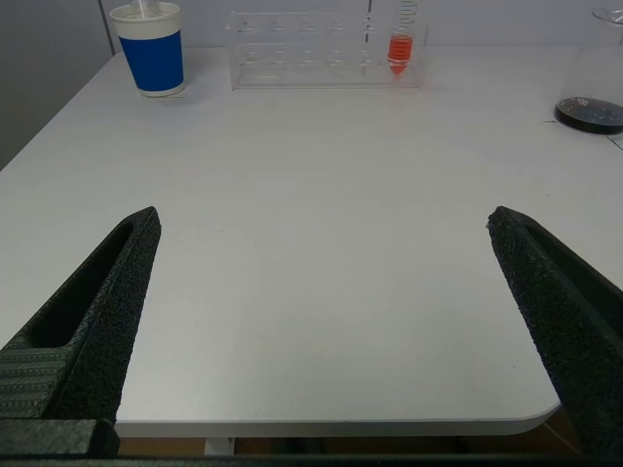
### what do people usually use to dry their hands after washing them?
a towel

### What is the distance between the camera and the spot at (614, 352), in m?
about 0.074 m

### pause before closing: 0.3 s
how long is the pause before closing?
the pause before closing is 0.3 s.

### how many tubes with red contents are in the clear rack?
there's one tube with red in it.

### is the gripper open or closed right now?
it's open

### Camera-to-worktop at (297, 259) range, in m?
about 0.298 m

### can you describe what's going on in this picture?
a dark gripper with its two fingers spread apart is over a mostly empty white table. along the far side there's a white and blue paper cup, a clear rack holding a tube with red in it, and a clear glass container with something dark at the bottom.

